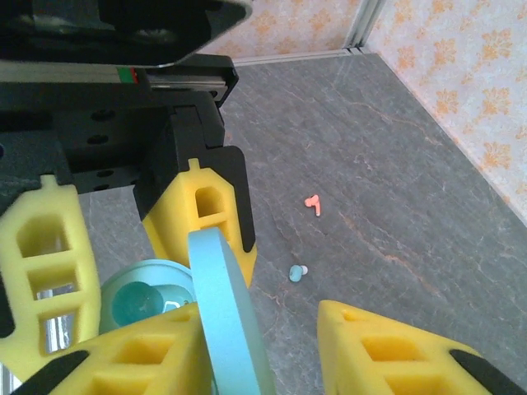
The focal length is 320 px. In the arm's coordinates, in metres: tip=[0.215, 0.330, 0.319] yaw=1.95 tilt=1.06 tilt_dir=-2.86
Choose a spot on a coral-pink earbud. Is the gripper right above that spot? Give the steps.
Coral-pink earbud: pixel (312, 202)
Spot straight below the gripper: (216, 386)
Error right in the picture: about 0.122 m
Error up in the picture: about 0.238 m
Picture right, in the arm's axes = (cos(yaw), sin(yaw)) = (cos(1.95), sin(1.95)) = (-0.370, 0.929)
Picture up, in the arm's axes = (-sin(yaw), cos(yaw)) = (-0.929, -0.370)
Move = error right * picture right + error up * picture up = 0.122 * (-0.370, 0.929) + 0.238 * (-0.929, -0.370) = (-0.266, 0.025) m
New position = tip + move = (0.215, 0.330) + (-0.266, 0.025) = (-0.051, 0.355) m
Distance to move = sqrt((-0.266)^2 + 0.025^2) = 0.267 m
Lined up (within 0.02 m)? 0.267 >= 0.02, so no
